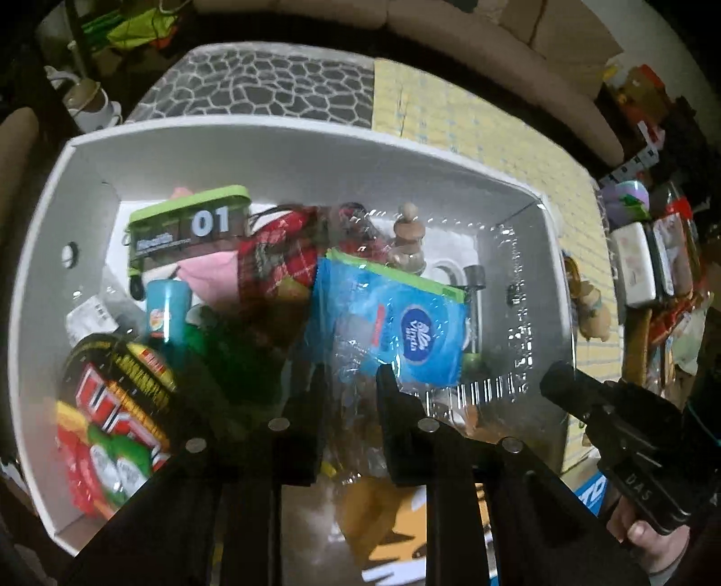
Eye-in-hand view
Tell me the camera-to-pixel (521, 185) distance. 18.1 centimeters.
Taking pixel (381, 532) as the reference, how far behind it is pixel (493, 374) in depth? 12.7 centimeters.
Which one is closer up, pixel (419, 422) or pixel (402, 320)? Pixel (419, 422).
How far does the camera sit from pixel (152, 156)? 14.1 centimeters.
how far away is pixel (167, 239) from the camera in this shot 16.1 centimeters.
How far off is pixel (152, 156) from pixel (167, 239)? 6.5 centimeters.
